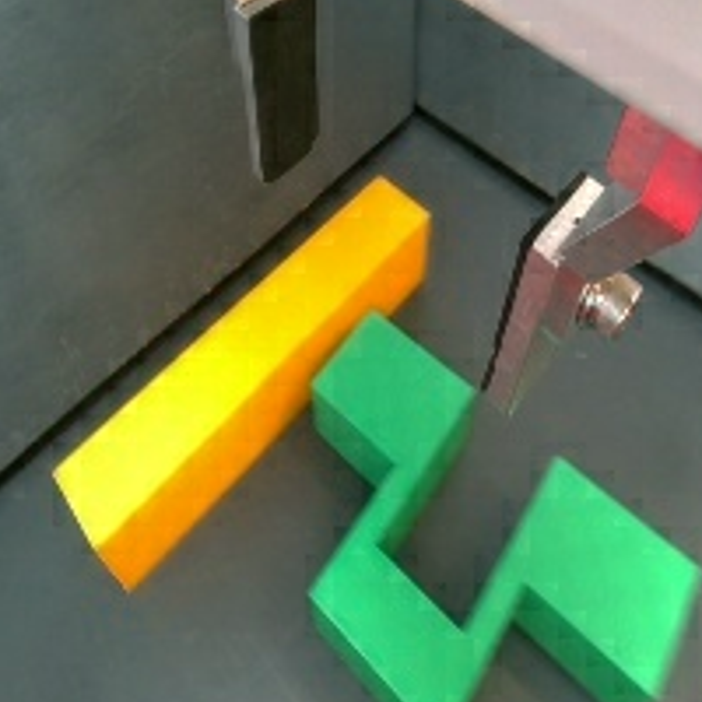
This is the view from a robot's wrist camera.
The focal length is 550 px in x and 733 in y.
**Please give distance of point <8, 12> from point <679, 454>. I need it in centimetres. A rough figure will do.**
36 centimetres.

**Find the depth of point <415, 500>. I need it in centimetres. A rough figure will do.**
24 centimetres.

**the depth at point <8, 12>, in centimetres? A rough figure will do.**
26 centimetres.

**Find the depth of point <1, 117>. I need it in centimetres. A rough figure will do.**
26 centimetres.

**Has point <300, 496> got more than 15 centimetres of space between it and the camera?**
Yes.

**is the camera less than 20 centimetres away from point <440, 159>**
No.

